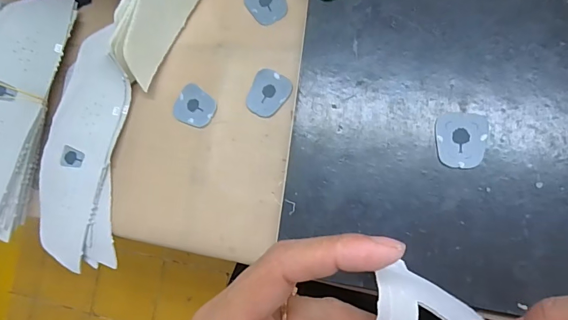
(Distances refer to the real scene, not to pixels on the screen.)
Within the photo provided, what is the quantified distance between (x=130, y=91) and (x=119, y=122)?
0.029 metres

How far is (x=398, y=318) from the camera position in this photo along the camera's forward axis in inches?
5.72

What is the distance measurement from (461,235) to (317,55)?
0.549ft

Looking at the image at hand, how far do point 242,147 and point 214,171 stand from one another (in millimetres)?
31

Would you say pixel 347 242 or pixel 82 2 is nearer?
pixel 347 242

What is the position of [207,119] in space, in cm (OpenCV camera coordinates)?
(-6.6, -3.5, 33.2)

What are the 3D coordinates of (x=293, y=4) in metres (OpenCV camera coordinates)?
(0.008, -0.135, 0.333)

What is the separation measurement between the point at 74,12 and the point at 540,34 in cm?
38.5

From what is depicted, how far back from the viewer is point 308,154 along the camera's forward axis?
0.292 metres

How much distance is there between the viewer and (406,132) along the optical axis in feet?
0.917

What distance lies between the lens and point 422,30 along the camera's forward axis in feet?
0.941

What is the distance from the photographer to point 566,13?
0.879 ft

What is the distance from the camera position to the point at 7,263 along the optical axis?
1.150 metres

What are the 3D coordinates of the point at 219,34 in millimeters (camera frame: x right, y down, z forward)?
(-57, -111, 341)

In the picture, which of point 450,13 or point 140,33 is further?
point 140,33

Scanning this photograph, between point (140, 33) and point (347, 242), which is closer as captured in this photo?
point (347, 242)

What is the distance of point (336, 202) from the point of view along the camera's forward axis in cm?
28.4

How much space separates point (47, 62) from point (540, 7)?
1.299 feet

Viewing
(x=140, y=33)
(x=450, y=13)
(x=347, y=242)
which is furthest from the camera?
(x=140, y=33)

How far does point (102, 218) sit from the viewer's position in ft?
1.107

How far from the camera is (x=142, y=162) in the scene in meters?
0.338

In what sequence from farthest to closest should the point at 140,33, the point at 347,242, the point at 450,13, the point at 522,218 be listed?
the point at 140,33
the point at 450,13
the point at 522,218
the point at 347,242

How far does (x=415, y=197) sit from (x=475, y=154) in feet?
0.163
